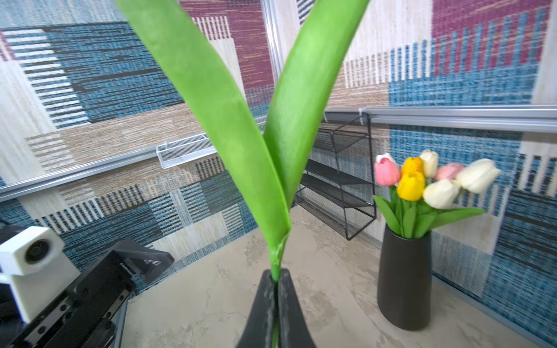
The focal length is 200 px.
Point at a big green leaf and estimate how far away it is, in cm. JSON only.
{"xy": [306, 81], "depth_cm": 7.1}
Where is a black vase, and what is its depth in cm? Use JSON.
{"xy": [405, 264], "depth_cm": 35.0}
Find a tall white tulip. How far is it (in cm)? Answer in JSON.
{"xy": [476, 177], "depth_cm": 25.5}
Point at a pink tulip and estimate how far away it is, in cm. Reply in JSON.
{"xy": [387, 172], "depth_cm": 32.5}
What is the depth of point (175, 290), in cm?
61.4
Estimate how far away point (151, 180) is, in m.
0.646
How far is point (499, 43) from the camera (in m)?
0.292
